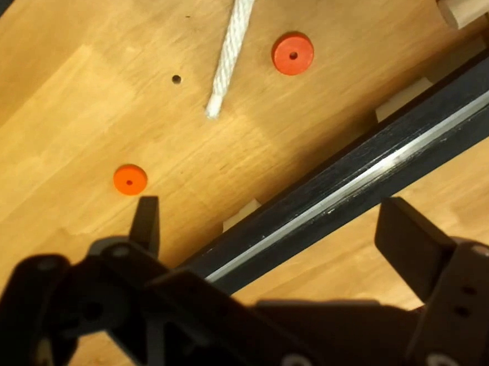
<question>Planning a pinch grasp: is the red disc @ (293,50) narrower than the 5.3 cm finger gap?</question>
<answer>yes</answer>
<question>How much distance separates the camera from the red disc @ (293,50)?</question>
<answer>37.5 cm</answer>
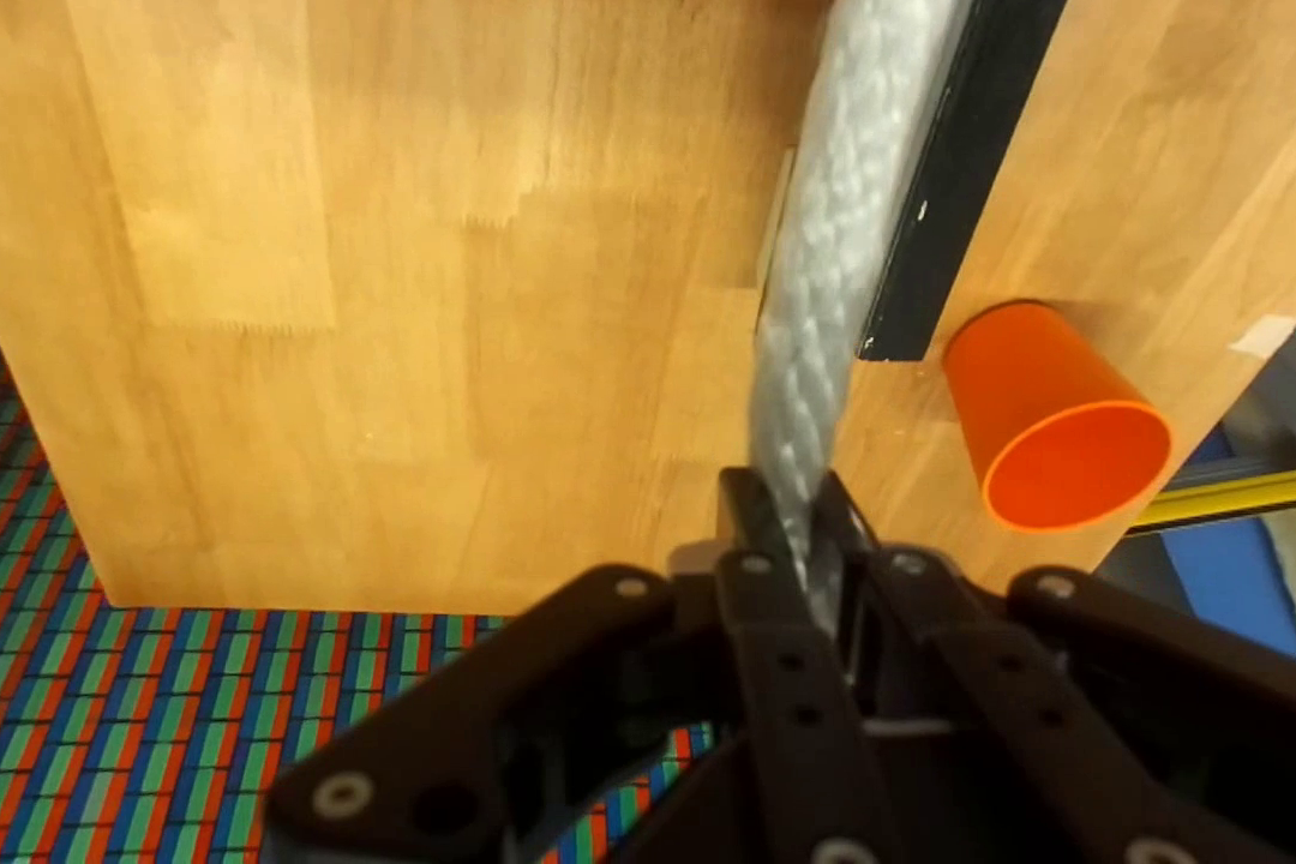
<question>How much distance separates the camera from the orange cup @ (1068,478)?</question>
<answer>38.7 cm</answer>
